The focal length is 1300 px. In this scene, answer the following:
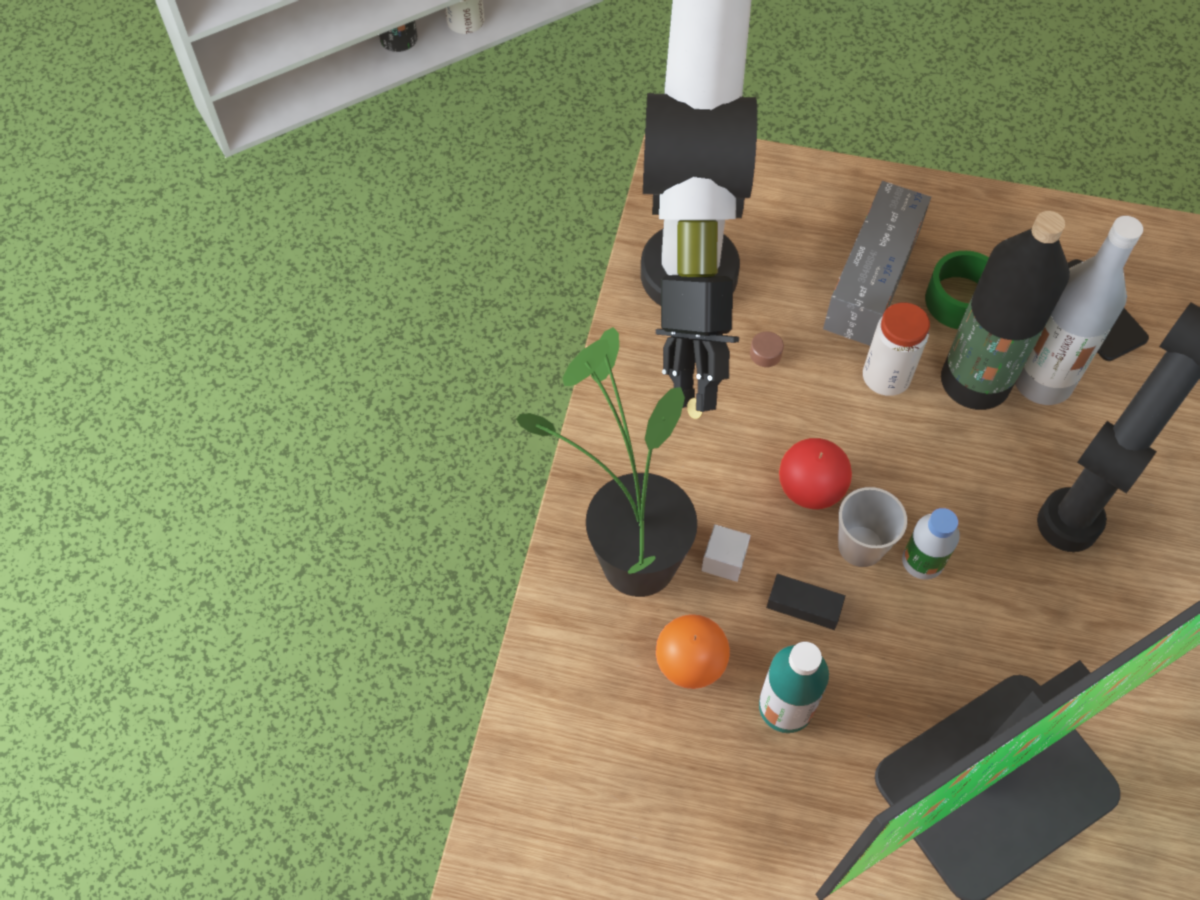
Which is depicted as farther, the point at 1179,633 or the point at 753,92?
the point at 753,92

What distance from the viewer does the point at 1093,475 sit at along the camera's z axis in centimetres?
140.3

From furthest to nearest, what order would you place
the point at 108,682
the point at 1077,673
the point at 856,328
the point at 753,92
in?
the point at 753,92
the point at 108,682
the point at 856,328
the point at 1077,673

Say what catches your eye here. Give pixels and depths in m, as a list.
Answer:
- bottle (1007, 315): 1.442 m

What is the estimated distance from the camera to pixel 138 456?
7.751ft

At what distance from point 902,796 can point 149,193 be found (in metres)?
1.99

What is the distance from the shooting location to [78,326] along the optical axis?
2500mm

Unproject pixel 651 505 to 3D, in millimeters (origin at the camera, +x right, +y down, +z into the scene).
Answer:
(56, 61, 1428)

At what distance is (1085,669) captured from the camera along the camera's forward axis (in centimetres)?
115.8

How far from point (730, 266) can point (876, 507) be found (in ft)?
1.25

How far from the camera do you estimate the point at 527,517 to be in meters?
2.30

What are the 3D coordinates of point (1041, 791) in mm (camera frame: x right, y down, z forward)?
(466, 360, 1376)

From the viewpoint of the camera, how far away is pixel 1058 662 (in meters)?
1.46

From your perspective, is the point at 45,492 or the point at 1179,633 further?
the point at 45,492

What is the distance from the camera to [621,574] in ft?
4.63

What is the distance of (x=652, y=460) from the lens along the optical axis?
1579 mm

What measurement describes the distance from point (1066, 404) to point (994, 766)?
2.139 ft

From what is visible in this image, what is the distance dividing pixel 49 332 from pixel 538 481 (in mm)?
996
